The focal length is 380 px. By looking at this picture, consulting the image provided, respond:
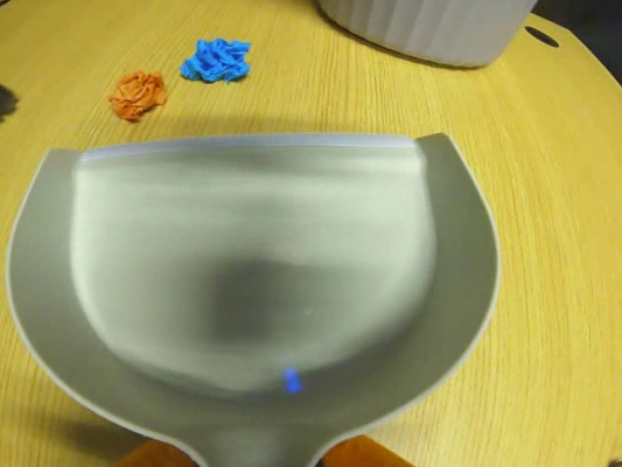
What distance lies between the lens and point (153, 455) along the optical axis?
0.10m

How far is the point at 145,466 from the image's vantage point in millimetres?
88

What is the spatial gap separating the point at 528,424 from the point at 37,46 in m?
0.61

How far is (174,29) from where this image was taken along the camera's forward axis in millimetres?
314

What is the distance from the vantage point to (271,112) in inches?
10.25

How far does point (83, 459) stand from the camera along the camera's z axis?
0.13 metres

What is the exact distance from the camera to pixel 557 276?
0.23 m

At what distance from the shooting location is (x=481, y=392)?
0.609 feet

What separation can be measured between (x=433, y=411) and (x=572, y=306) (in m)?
0.14

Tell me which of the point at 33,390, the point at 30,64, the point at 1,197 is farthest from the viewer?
the point at 30,64

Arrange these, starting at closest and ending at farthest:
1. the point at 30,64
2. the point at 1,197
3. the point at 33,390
the point at 33,390, the point at 1,197, the point at 30,64

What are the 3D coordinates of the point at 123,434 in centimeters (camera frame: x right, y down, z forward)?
(-9.2, 11.7, 14.6)

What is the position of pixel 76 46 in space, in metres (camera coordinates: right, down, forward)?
(-0.242, -0.239, 0.298)

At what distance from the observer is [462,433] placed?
0.17 meters

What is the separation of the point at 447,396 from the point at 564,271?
0.475 feet

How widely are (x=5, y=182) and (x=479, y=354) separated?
356mm

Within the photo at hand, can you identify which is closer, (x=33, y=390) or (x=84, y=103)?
(x=33, y=390)

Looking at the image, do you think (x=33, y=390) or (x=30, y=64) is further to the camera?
(x=30, y=64)

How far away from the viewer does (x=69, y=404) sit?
0.484 ft

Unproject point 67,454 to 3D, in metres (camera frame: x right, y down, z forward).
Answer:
(-0.125, 0.133, 0.133)

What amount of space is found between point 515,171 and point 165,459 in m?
0.31

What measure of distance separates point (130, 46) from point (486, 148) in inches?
13.48
